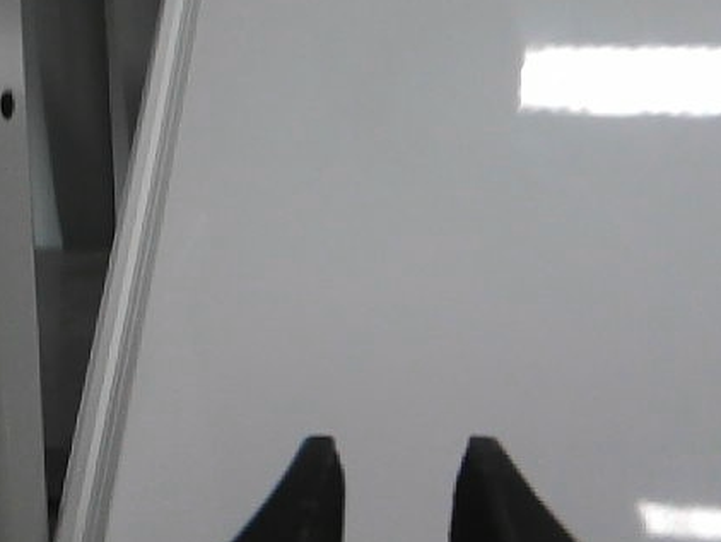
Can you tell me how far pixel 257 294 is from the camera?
35.9cm

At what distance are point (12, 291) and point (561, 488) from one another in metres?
0.213

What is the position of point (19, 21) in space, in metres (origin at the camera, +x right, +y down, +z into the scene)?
(-0.111, -0.082, 0.282)

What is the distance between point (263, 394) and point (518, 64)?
188 mm

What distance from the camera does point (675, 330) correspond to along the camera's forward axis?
13.31 inches

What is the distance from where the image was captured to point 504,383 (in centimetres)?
33.8

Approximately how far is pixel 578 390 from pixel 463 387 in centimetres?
4.6

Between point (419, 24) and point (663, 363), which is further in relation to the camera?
point (419, 24)

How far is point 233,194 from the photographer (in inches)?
14.78

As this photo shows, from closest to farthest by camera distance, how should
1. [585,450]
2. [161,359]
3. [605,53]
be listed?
[585,450] → [161,359] → [605,53]

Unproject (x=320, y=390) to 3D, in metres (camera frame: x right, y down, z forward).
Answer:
(-0.016, 0.049, 0.344)

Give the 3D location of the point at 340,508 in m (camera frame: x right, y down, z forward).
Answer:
(-0.002, 0.028, 0.100)

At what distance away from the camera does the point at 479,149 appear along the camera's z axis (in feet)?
1.222

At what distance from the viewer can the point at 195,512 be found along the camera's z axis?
334mm

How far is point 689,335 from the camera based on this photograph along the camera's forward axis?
337 mm

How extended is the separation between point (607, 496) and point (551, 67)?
7.51 inches

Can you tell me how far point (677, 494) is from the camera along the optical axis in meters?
0.319

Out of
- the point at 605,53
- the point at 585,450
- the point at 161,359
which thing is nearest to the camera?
the point at 585,450

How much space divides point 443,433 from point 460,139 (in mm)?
131

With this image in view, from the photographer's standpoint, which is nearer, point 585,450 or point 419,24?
point 585,450

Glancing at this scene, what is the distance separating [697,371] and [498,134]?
132 millimetres

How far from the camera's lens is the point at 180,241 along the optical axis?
1.215 feet

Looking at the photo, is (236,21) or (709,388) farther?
(236,21)
